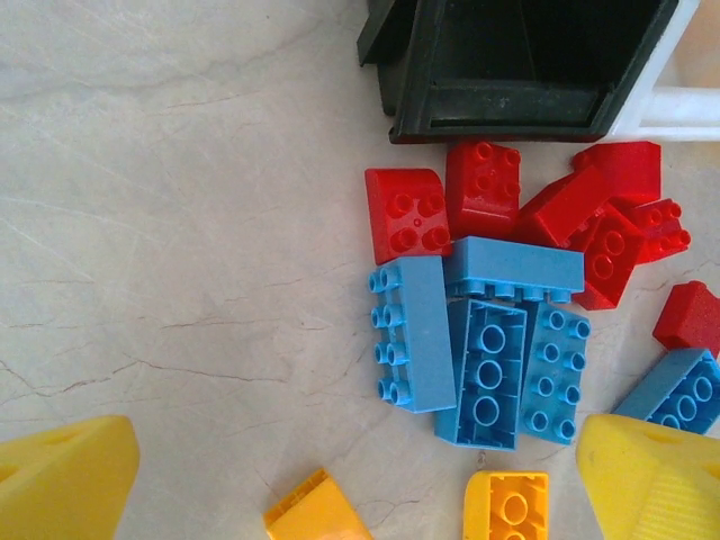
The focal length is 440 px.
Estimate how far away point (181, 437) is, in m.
0.177
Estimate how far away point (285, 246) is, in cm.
20.2
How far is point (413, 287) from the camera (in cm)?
18.3
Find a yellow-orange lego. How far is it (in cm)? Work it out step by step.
Position in the image: (506, 503)
Edges: (465, 505), (548, 505)
Span in pixels = 548 - 465 = 83 px
Physical span ≈ 3.7 cm
Depth = focal length × physical span / span in pixels = 440 × 3.7 / 83 = 19.6 cm
